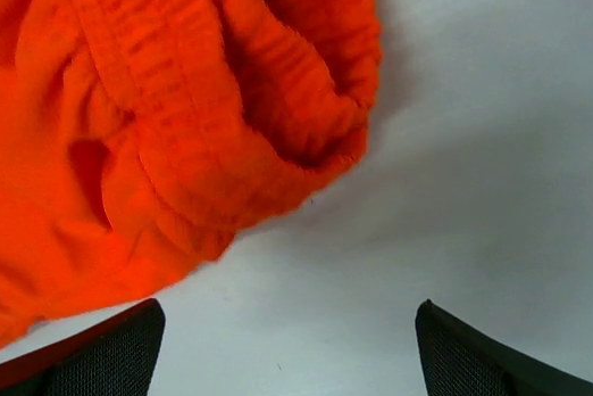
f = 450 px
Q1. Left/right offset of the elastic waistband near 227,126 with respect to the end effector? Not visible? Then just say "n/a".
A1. 0.017 m to the left

